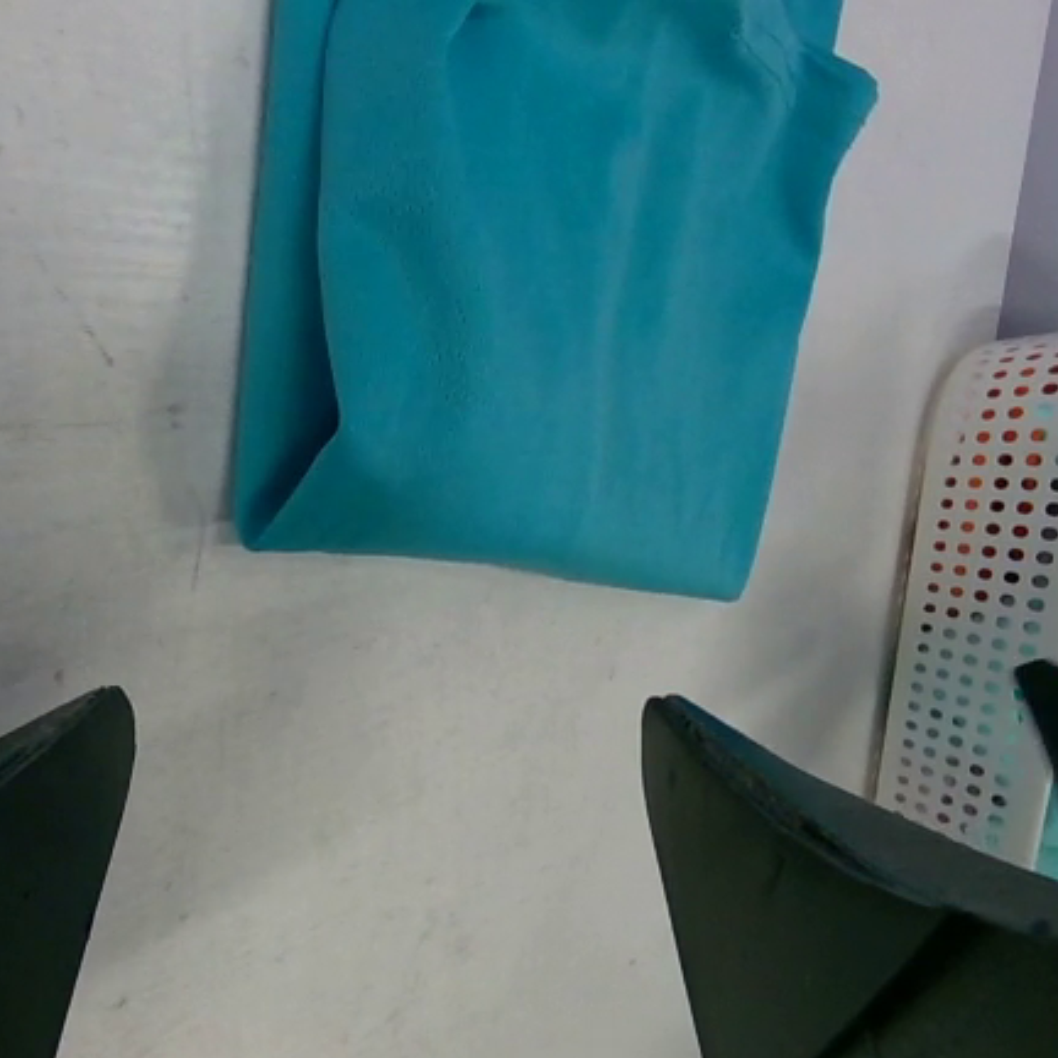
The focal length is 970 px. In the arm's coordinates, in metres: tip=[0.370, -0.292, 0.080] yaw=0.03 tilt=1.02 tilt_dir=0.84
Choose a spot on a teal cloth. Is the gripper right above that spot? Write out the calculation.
Teal cloth: at (537, 238)
Going straight down, the gripper lands at: (166, 637)
Gap right in the image ≈ 0.095 m
Gap up in the image ≈ 0.083 m
Image right, in the arm's axes = (cos(yaw), sin(yaw)) = (cos(0.03), sin(0.03)) = (1.000, 0.030)
Image up, in the arm's axes = (-sin(yaw), cos(yaw)) = (-0.030, 1.000)
Move = gap right · image right + gap up · image up = 0.095 · (1.000, 0.030) + 0.083 · (-0.030, 1.000) = (0.093, 0.086) m
Target = tip + move = (0.370, -0.292) + (0.093, 0.086) = (0.463, -0.206) m
Distance to move = √(0.093² + 0.086²) = 0.127 m
Lined up (within 0.02 m)? 0.127 ≥ 0.02, so no
